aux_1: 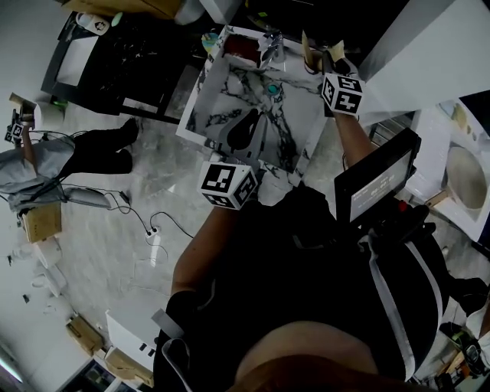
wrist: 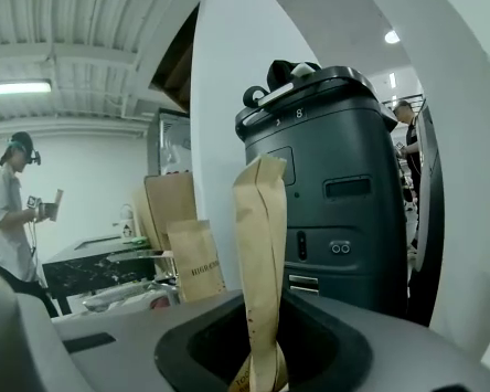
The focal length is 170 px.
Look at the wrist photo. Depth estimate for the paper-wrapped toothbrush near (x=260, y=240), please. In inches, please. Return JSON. {"result_in": 3.2}
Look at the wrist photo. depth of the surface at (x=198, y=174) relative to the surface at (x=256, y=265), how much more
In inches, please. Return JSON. {"result_in": 26.2}
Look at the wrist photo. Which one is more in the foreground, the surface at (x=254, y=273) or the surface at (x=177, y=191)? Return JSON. {"result": "surface at (x=254, y=273)"}
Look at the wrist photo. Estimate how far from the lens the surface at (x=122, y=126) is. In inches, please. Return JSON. {"result_in": 95.2}
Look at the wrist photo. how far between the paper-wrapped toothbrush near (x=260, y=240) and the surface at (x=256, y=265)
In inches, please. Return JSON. {"result_in": 0.5}
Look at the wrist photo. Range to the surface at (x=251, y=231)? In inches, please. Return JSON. {"result_in": 3.2}
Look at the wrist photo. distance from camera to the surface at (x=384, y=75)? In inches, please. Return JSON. {"result_in": 136.7}
